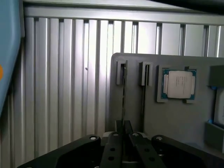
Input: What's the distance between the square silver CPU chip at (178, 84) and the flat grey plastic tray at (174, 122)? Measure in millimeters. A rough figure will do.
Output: Approx. 65 mm.
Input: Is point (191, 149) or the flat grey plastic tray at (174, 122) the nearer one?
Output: Point (191, 149).
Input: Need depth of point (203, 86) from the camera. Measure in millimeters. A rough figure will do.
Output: Approx. 225 mm.
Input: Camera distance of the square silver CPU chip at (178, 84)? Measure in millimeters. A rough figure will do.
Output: Approx. 210 mm.
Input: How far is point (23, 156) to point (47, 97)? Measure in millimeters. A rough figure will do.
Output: Approx. 110 mm.
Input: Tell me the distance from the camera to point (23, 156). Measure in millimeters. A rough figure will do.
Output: Approx. 233 mm.
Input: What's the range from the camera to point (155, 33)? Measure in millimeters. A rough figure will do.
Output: Approx. 225 mm.
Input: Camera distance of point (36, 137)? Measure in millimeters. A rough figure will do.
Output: Approx. 231 mm.
